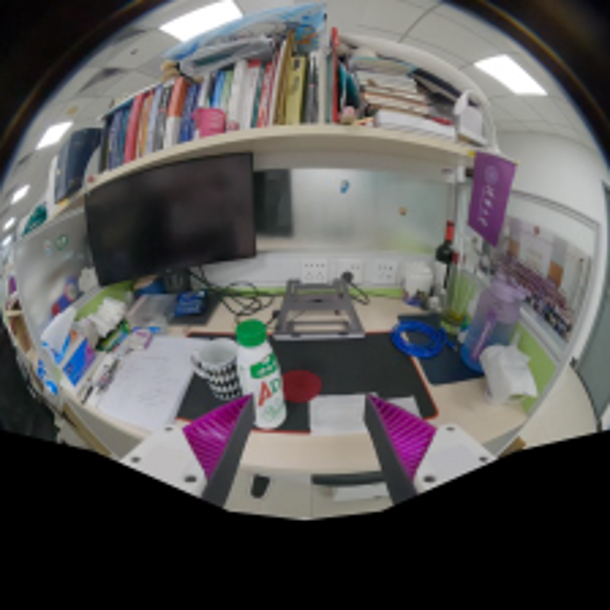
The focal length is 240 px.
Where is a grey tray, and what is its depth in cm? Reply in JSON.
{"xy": [309, 309], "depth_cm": 61.7}
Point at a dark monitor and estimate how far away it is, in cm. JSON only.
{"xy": [186, 213], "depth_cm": 54.6}
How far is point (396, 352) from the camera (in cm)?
46.8
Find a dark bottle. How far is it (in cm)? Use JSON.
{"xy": [447, 260], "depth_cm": 59.2}
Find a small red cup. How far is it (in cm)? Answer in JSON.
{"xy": [300, 393], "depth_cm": 38.3}
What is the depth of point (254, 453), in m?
0.29
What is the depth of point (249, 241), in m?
0.64
